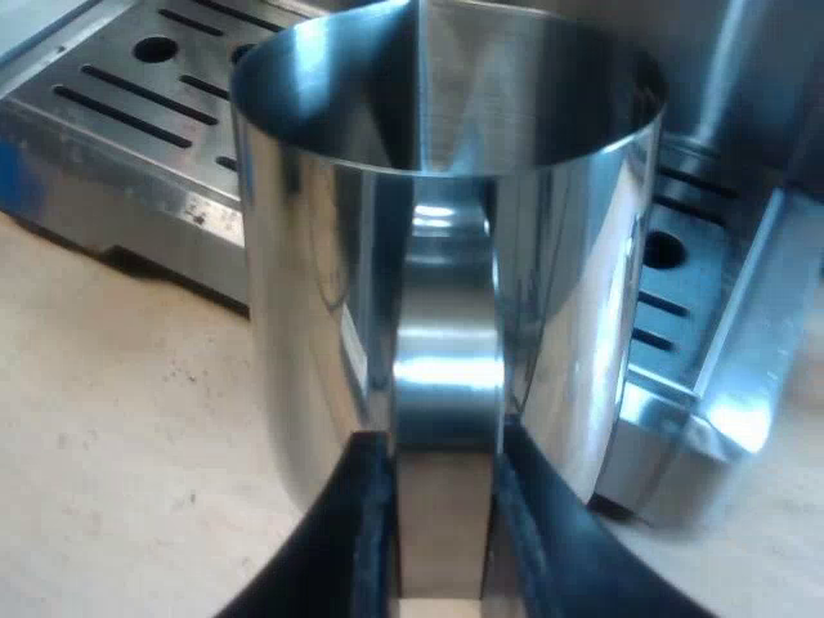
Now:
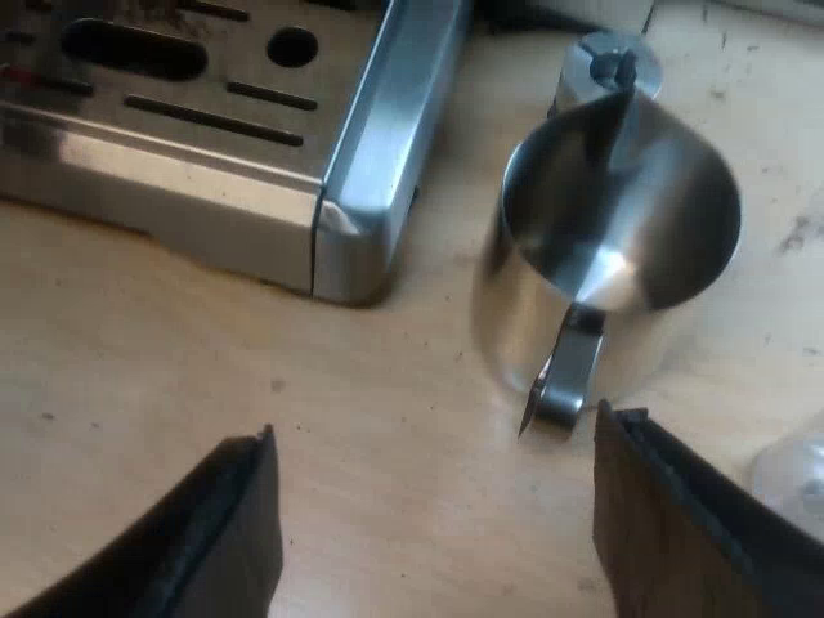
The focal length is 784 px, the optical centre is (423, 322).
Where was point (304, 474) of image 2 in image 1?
out of view
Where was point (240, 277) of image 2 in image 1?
hidden
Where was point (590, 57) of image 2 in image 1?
out of view
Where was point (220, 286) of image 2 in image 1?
hidden
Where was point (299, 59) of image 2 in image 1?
[666, 263]
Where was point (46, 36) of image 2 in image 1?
hidden
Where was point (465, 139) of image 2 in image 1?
[791, 375]
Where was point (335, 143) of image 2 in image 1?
[708, 355]
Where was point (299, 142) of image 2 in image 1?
[668, 346]
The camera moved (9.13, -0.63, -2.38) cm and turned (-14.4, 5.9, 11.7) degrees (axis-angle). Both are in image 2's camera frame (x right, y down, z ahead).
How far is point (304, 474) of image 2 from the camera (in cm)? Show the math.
In image 1: out of view, so can't triangulate
Depth ≈ 29.7 cm
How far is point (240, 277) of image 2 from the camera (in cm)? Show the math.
In image 1: hidden, so can't triangulate
Depth ≈ 32.7 cm
